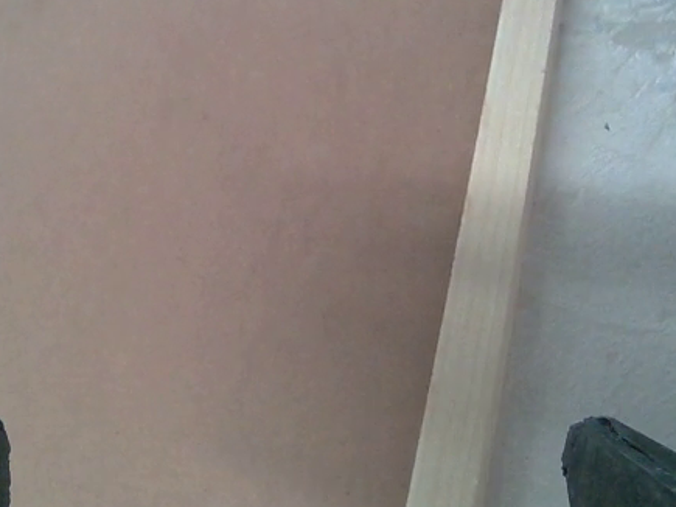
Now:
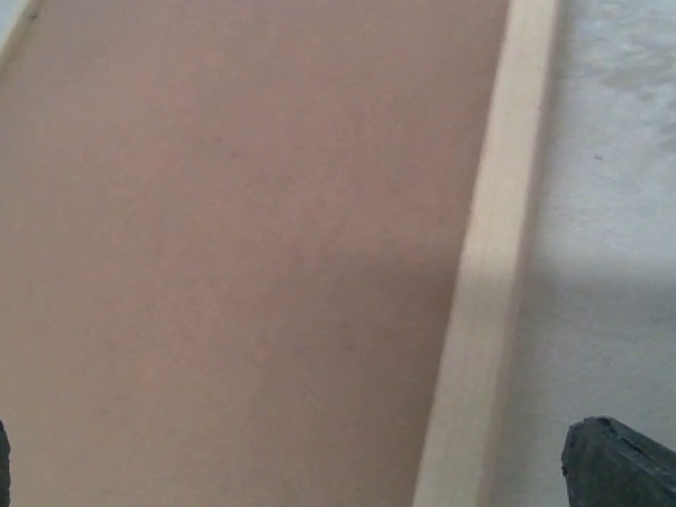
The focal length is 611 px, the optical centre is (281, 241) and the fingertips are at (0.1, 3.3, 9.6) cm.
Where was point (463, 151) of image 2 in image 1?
[459, 118]
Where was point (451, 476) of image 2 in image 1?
[445, 481]
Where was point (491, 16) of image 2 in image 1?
out of view
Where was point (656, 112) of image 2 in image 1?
[672, 75]
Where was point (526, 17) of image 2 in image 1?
out of view
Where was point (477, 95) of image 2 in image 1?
[476, 50]
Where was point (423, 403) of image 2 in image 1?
[419, 388]
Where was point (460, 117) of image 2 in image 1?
[456, 77]
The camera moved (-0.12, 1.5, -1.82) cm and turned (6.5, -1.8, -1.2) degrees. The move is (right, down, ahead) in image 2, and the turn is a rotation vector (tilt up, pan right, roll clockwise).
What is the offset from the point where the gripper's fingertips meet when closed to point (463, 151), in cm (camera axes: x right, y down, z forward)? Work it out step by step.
In image 1: (459, 118)
Lens distortion: small
With the camera's turn undone = (459, 118) rotated by (-6.5, 1.8, 1.2) degrees = (479, 192)
Disparity in y = 192 - 151 = 41 px
Pixels from centre = 192 - 241 = -49 px
Depth = (focal length × move down - pixels from centre × move ahead) / disparity = (611 × 1.5 - (-49) × (-1.82)) / 41 = (916.5 - 89.18) / 41 = 827.32 / 41 = 20.2 cm
Right of the camera = (x - centre x) × depth / focal length = (463 - 281) × 20.2 / 611 = 6.0 cm
Down from the camera = (y - centre y) × depth / focal length = (151 - 241) × 20.2 / 611 = -3.0 cm
From the fingertips = (right, down, depth) - fingertips = (6.0, -3.0, 20.2) - (0.1, 3.3, 9.6) = (5.9, -6.3, 10.6) cm
Between the fingers? no
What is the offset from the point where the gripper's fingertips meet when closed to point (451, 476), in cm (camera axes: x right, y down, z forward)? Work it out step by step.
In image 1: (445, 481)
Lens distortion: small
With the camera's turn undone = (445, 481) rotated by (-6.5, 1.8, 1.2) degrees = (469, 572)
Disparity in y = 572 - 476 = 96 px
Pixels from centre = 572 - 241 = 331 px
Depth = (focal length × move down - pixels from centre × move ahead) / disparity = (611 × 1.5 - 331 × (-1.82)) / 96 = (916.5 - (-602.42)) / 96 = 1518.92 / 96 = 15.8 cm
Right of the camera = (x - centre x) × depth / focal length = (451 - 281) × 15.8 / 611 = 4.4 cm
Down from the camera = (y - centre y) × depth / focal length = (476 - 241) × 15.8 / 611 = 6.1 cm
From the fingertips = (right, down, depth) - fingertips = (4.4, 6.1, 15.8) - (0.1, 3.3, 9.6) = (4.3, 2.8, 6.2) cm
Between the fingers? no
